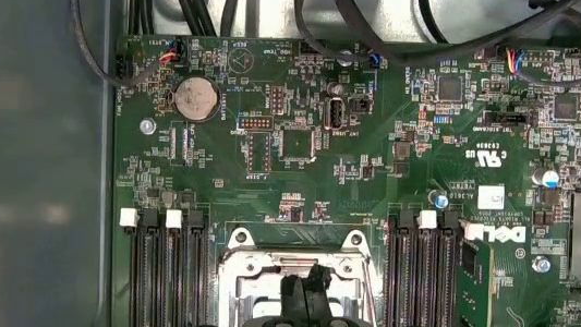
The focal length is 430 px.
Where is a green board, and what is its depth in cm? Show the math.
Location: (457, 130)
Opposite edges: (114, 184), (570, 210)
Size in pixels = sqrt((570 - 114)^2 + (210 - 184)^2) = 457 px
Actual size: about 22.7 cm
Distance from the camera = focal length * actual size / size in pixels = 430 * 22.7 / 457 = 21.4 cm
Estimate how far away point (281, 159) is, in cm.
21.2
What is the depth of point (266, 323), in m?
0.114
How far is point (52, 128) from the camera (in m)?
0.157
